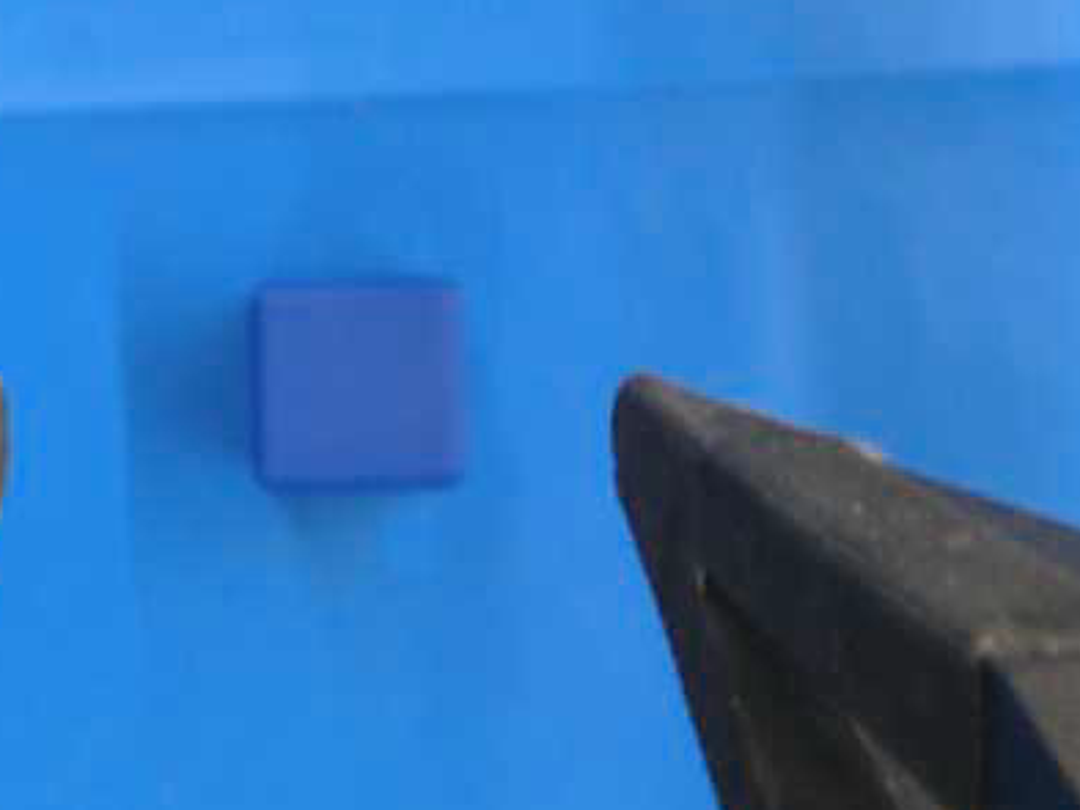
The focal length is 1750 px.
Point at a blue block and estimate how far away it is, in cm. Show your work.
Position in the image: (358, 385)
Opposite edges: (251, 384), (463, 384)
Span in pixels = 463 - 251 = 212 px
Physical span ≈ 4.1 cm
Depth = focal length × physical span / span in pixels = 1750 × 4.1 / 212 = 33.8 cm
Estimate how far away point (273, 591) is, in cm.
37.6
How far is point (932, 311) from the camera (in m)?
0.376
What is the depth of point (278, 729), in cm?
37.6
